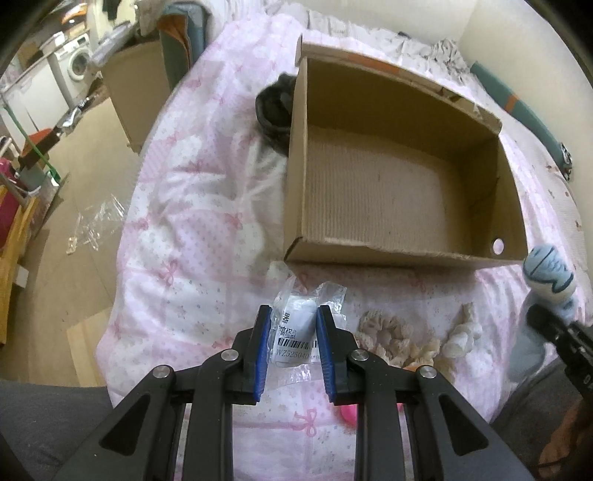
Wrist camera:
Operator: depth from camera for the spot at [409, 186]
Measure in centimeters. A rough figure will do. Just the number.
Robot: 26
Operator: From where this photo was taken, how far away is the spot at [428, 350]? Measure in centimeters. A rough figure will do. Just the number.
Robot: 17
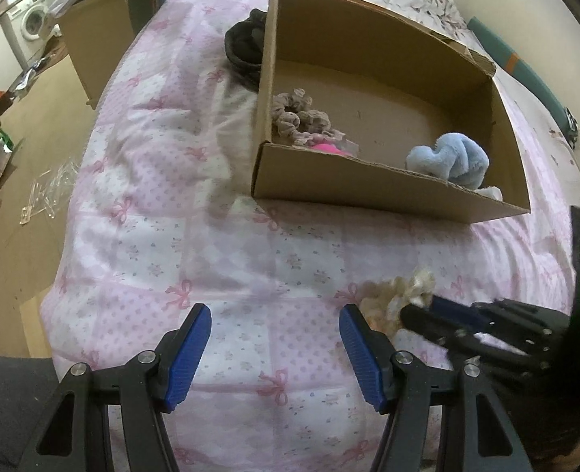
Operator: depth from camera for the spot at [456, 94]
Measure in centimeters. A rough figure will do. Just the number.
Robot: 25
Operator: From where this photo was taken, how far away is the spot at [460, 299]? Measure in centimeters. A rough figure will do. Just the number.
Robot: 20
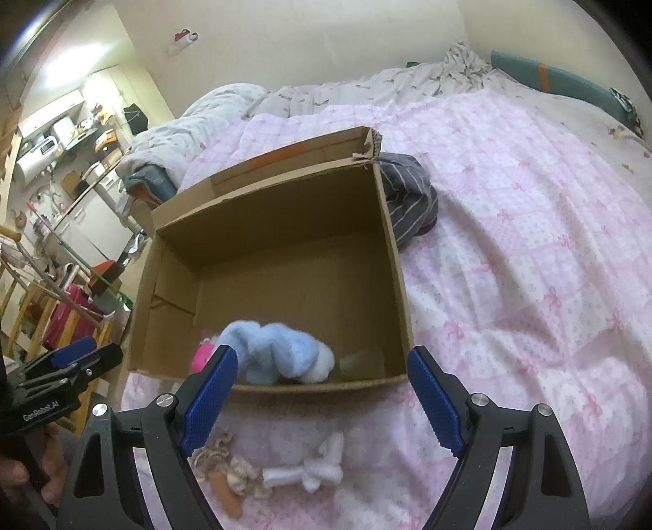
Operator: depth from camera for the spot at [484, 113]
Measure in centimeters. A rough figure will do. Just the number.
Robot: 47
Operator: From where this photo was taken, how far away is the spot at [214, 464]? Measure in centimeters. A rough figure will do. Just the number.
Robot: 18
